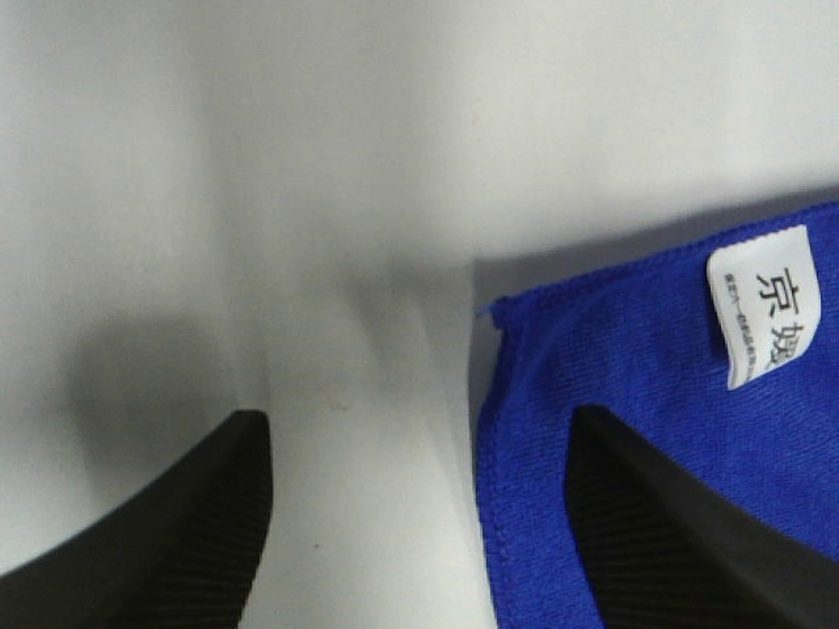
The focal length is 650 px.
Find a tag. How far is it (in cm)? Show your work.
Pixel: (768, 307)
Opposite edges: (754, 238), (779, 366)
Apparent size = sqrt((779 - 754)^2 + (366 - 238)^2) = 130 px
True size ≈ 2.9 cm
Depth = focal length * true size / apparent size = 650 * 2.9 / 130 = 14.5 cm
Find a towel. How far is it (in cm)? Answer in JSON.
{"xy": [616, 393], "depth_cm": 14.4}
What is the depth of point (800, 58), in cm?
14.6
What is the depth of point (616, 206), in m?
0.14
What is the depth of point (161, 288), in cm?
12.2
